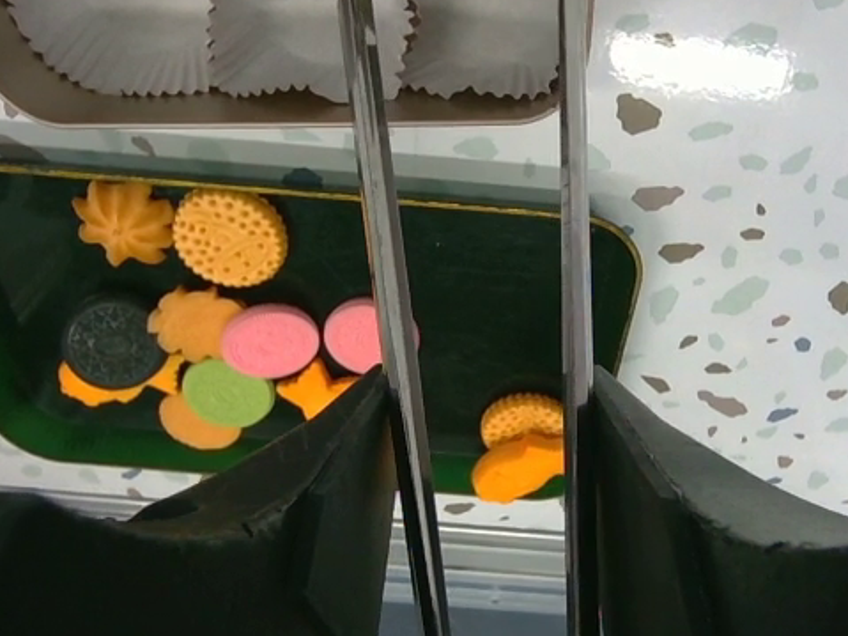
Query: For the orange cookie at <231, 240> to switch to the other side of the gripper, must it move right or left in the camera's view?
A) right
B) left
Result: A)
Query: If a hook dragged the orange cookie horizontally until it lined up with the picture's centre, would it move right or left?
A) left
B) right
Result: B)
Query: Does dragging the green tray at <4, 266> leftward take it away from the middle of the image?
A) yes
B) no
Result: A)
